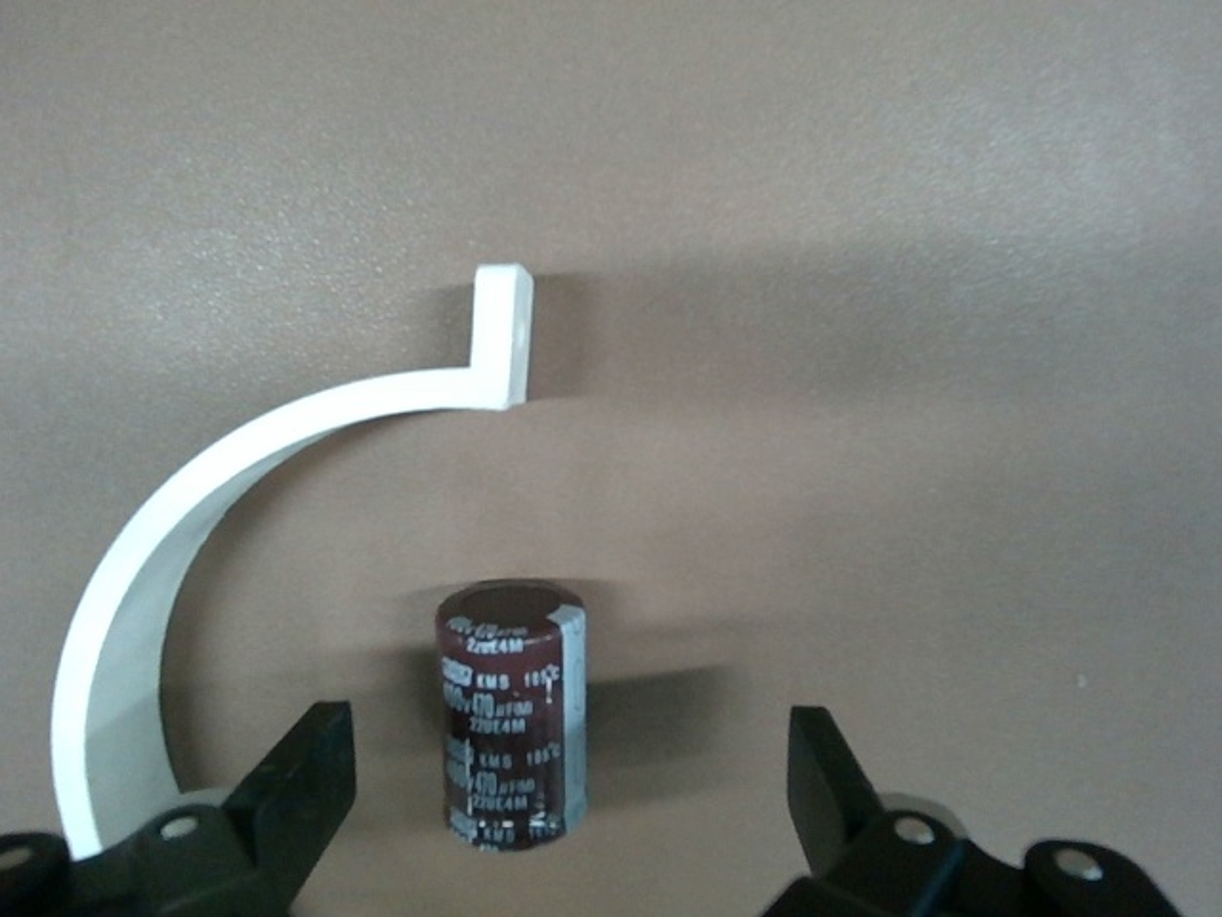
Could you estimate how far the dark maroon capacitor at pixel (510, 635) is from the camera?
0.136 m
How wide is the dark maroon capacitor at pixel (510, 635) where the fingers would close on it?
0.027 m
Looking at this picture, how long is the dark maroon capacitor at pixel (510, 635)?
0.052 m
